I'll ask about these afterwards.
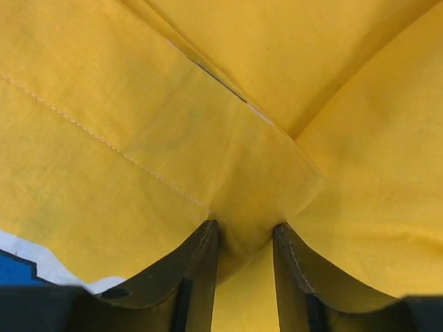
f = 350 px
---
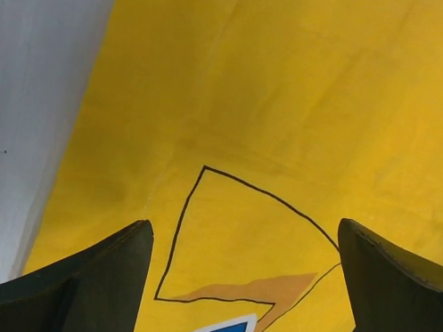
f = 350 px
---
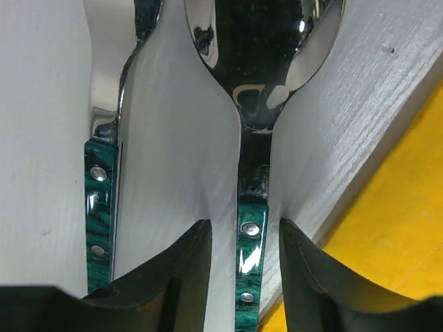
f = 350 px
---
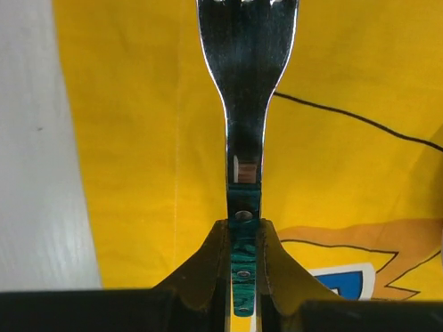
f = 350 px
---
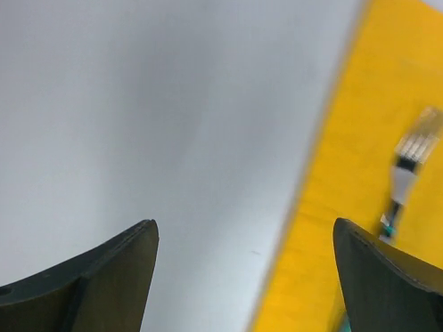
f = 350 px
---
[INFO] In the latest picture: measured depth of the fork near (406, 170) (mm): 277
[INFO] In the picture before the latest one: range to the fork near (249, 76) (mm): 94
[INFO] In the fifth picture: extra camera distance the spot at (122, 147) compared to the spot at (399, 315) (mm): 171
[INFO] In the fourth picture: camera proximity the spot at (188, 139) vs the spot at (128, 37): spot at (128, 37)
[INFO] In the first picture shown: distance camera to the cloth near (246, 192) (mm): 139
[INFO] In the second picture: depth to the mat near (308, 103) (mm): 176
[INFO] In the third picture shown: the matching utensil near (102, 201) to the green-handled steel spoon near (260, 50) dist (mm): 86
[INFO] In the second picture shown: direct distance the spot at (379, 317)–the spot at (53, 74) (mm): 132
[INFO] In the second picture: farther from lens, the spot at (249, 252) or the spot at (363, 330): spot at (249, 252)
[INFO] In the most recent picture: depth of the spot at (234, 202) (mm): 265
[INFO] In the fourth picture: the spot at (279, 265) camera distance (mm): 92
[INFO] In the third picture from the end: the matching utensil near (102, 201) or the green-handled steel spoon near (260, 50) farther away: matching utensil
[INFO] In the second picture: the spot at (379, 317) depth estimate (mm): 98
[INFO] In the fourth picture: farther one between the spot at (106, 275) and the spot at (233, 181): spot at (106, 275)
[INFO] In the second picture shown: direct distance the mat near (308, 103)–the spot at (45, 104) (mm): 118
